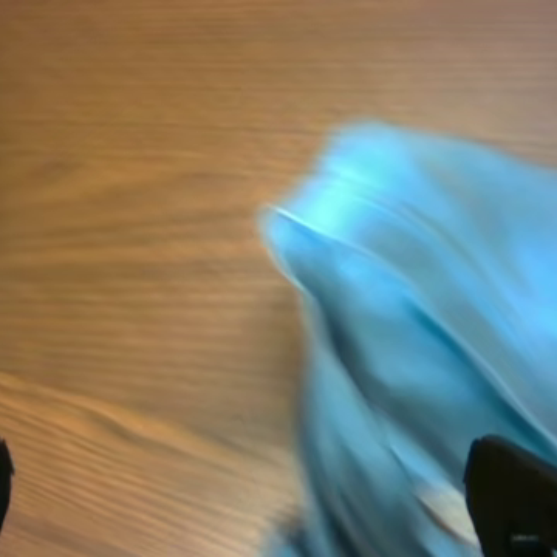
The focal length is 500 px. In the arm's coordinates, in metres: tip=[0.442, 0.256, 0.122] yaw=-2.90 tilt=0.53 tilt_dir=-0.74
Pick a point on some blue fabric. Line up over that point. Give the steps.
Blue fabric: pixel (520, 310)
Where the gripper would land: (330, 361)
Error right in the image ≈ 0.071 m
Error up in the image ≈ 0.023 m
Image right, in the arm's axes = (cos(yaw), sin(yaw)) = (cos(-2.90), sin(-2.90)) = (-0.971, -0.239)
Image up, in the arm's axes = (-sin(yaw), cos(yaw)) = (0.239, -0.971)
Move = error right * image right + error up * image up = 0.071 * (-0.971, -0.239) + 0.023 * (0.239, -0.971) = (-0.063, -0.039) m
Target = tip + move = (0.442, 0.256) + (-0.063, -0.039) = (0.379, 0.217) m
Length of the move = sqrt((-0.063)^2 + (-0.039)^2) = 0.074 m
Lined up before the move (within 0.02 m)? 0.074 >= 0.02, so no
